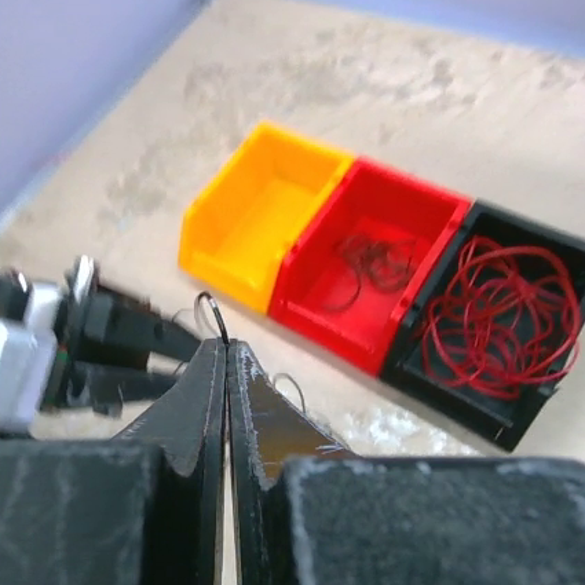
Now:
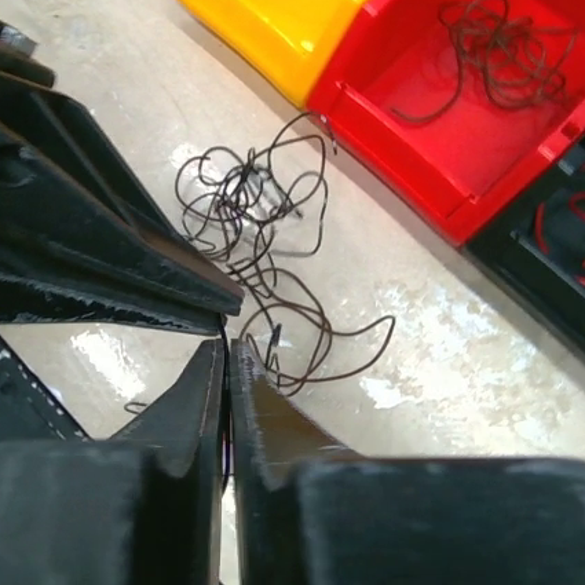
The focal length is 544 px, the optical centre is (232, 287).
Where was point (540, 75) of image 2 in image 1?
[403, 268]
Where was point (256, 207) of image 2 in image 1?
hidden
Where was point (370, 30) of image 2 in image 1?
[292, 269]
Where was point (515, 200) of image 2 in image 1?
[392, 345]
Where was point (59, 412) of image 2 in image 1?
hidden
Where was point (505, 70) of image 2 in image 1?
[384, 270]
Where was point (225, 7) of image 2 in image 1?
[211, 272]
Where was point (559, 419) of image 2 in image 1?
hidden
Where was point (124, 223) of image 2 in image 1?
moved
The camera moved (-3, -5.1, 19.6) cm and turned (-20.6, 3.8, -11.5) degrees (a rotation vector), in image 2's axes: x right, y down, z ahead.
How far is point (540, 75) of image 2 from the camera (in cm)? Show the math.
In image 1: (403, 268)
Lens distortion: small
Corrected for the turn = (403, 268) rotated by (20.6, -3.8, 11.5) degrees = (395, 99)
Disparity in x = 395 − 540 = -145 px
Pixels from centre = 395 − 232 = 163 px
Depth = (focal length × move right − pixels from centre × move ahead) ÷ disparity = (544 × (-3) − 163 × 19.6) ÷ (-145) = (-1632 − 3194.8) ÷ (-145) = -4826.8 ÷ (-145) = 33.3 cm
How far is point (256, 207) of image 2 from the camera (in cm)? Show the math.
In image 1: hidden, so can't triangulate
Depth by eye ≈ 33.9 cm
